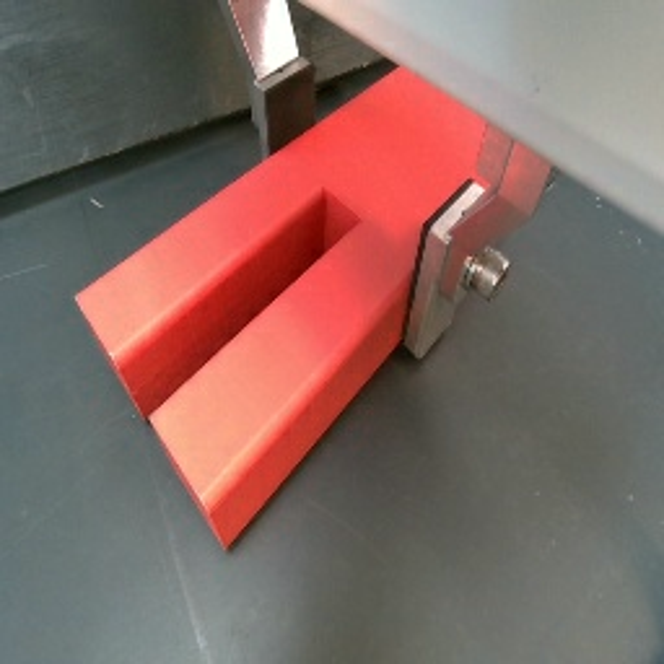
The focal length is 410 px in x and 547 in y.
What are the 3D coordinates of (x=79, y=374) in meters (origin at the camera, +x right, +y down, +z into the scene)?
(-0.079, 0.010, 0.131)

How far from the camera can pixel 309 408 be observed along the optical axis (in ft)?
0.37

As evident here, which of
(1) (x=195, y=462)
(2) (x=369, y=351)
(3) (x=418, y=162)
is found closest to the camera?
(1) (x=195, y=462)

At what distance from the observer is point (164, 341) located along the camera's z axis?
122 millimetres

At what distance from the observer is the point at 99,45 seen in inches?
6.44

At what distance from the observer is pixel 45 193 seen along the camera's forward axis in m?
0.17

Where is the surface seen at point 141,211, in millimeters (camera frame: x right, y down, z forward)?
(-76, -38, 167)

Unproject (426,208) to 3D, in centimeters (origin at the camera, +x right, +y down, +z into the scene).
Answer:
(3.6, -3.3, 14.3)

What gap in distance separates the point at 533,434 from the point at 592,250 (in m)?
0.08

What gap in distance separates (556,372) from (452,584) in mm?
68

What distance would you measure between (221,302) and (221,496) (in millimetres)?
52

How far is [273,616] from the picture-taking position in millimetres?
100

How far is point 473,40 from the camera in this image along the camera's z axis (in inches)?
2.50

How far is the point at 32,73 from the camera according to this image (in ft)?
0.51

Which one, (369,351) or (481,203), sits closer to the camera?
(481,203)

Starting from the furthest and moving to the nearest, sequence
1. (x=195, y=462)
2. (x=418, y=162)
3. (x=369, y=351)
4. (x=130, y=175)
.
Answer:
1. (x=130, y=175)
2. (x=418, y=162)
3. (x=369, y=351)
4. (x=195, y=462)

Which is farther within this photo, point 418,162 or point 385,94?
point 385,94

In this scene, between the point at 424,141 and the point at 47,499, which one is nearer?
the point at 47,499

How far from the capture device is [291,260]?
151 millimetres

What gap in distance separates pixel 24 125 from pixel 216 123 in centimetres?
7.6

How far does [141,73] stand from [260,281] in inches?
3.63

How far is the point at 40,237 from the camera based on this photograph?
15.9 centimetres
